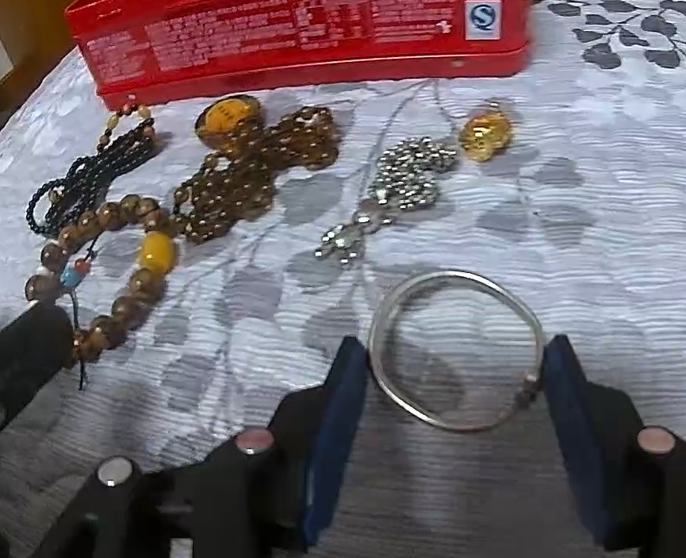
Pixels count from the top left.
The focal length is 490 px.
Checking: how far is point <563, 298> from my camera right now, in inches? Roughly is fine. 5 inches
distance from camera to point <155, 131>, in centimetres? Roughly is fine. 23 centimetres
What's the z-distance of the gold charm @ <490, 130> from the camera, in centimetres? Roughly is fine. 18 centimetres
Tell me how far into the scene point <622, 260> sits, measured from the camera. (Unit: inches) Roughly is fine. 5 inches
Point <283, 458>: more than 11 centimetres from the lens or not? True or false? False
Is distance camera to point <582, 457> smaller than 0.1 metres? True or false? True
